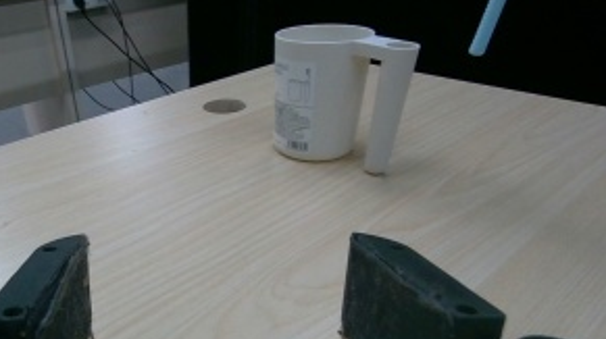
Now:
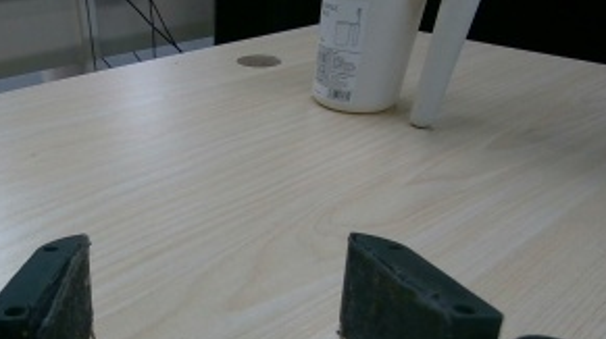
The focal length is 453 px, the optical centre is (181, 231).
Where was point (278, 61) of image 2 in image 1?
[242, 105]
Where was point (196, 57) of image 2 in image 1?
[167, 103]
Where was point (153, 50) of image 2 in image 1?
[130, 79]
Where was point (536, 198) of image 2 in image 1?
[479, 247]
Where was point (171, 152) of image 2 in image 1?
[139, 214]
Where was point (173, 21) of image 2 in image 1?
[148, 49]
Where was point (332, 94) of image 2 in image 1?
[290, 145]
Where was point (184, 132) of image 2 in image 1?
[151, 190]
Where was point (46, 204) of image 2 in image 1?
hidden
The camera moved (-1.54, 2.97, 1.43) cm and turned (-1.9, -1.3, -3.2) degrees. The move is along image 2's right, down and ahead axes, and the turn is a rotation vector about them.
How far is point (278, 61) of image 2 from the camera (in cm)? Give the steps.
In image 1: (242, 105)
Lens distortion: small
Corrected for the turn = (242, 105) rotated by (1.9, 1.3, 3.2) degrees = (261, 92)
Shift in y = 92 - 61 = 31 px
Pixels from centre = 92 - 231 = -139 px
Depth = (focal length * move down - pixels from centre * move ahead) / shift = (453 * 2.97 - (-139) * 1.43) / 31 = (1345.41 - (-198.77)) / 31 = 1544.18 / 31 = 49.8 cm
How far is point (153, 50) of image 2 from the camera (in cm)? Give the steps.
In image 1: (130, 79)
Lens distortion: small
Corrected for the turn = (130, 79) rotated by (1.9, 1.3, 3.2) degrees = (149, 60)
Shift in y = 60 - 50 = 10 px
Pixels from centre = 60 - 231 = -171 px
Depth = (focal length * move down - pixels from centre * move ahead) / shift = (453 * 2.97 - (-171) * 1.43) / 10 = (1345.41 - (-244.53)) / 10 = 1589.94 / 10 = 159.0 cm
